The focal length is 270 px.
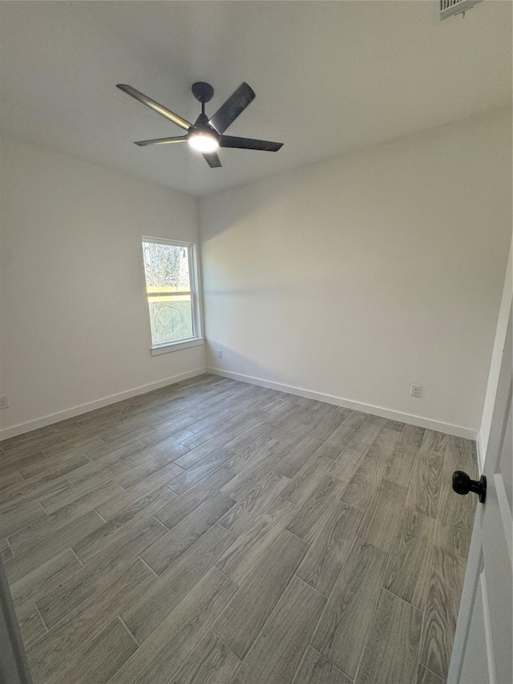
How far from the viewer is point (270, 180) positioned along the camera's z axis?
10.6 ft

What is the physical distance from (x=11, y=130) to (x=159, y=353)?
2.58 m

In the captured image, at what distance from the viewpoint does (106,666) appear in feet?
3.26

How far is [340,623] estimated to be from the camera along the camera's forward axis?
3.67ft

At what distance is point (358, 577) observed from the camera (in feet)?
4.24

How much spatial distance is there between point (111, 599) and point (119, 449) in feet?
4.23

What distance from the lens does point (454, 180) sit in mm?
2217

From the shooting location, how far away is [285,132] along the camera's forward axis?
7.58 ft

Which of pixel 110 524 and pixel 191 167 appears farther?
pixel 191 167

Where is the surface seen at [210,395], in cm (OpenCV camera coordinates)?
(-61, 71, 351)

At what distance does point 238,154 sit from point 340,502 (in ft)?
10.4

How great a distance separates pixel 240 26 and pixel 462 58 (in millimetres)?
1325

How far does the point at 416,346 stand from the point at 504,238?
106cm

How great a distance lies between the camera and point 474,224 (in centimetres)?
218

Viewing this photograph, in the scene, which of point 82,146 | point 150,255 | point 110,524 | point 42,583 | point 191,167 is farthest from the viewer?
point 150,255

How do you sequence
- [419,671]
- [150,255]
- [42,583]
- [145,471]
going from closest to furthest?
[419,671] → [42,583] → [145,471] → [150,255]

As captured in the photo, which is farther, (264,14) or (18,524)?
(18,524)

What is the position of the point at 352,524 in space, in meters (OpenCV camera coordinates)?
(0.57, 1.08, 1.58)

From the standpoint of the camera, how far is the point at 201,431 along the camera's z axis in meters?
2.63

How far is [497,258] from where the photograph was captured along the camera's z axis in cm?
213

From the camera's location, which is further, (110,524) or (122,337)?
(122,337)

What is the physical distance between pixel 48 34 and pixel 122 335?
2.55 meters

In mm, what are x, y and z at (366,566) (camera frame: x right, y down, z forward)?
(557, 1134, 1343)
